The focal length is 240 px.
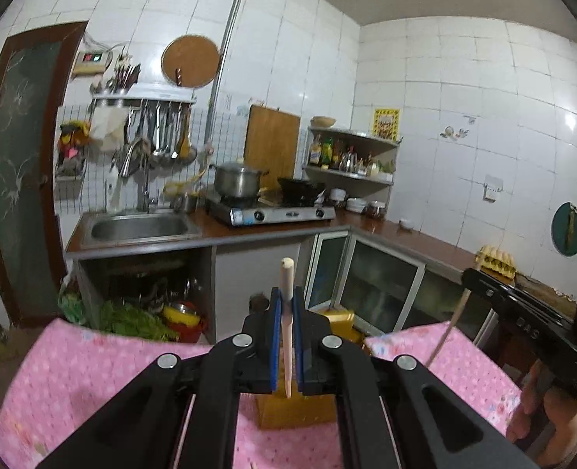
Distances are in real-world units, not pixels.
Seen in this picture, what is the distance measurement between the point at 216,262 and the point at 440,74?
2112mm

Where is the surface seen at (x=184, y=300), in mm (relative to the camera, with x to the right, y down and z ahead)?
(-589, 373, 1243)

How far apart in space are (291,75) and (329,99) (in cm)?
44.5

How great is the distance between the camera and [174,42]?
945 mm

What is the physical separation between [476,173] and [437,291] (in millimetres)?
918

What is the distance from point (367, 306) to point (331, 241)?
1.708 feet

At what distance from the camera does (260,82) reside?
55.69 inches

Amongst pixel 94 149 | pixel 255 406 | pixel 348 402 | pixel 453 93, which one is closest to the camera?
pixel 348 402

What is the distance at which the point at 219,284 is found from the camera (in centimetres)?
109.4

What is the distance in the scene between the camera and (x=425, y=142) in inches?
61.96

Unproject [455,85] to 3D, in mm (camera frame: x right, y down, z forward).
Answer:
(1295, -1155, 1261)

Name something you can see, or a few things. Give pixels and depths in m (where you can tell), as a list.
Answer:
- sink (138, 227): 0.940 m
- yellow-brown utensil holder (287, 412): 0.257 m
- egg tray (497, 260)
- pink patterned cloth (92, 373)
- pale wooden chopstick (287, 284)
- gas stove (271, 213): 1.195 m

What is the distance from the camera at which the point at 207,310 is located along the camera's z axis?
44.57 inches

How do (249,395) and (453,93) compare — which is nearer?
(249,395)

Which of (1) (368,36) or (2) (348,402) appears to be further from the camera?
(1) (368,36)

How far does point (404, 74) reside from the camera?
157.1 centimetres

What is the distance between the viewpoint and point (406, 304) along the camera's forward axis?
1.25m

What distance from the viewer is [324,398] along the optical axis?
0.845 ft
